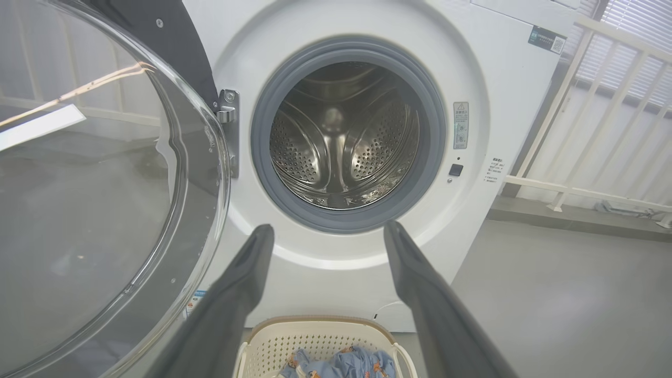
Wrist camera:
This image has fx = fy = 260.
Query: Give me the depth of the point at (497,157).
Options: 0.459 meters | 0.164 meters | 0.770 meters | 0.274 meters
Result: 0.459 meters
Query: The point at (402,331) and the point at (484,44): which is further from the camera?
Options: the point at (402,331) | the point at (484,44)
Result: the point at (402,331)
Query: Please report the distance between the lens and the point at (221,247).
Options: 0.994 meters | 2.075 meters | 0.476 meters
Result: 0.476 meters
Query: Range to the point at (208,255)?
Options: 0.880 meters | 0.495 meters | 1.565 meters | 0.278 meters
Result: 0.278 meters
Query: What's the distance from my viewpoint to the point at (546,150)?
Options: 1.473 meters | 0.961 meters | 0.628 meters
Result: 1.473 meters
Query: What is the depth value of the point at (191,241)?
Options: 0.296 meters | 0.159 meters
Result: 0.296 meters
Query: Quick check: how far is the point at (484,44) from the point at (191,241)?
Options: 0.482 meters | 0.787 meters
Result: 0.482 meters
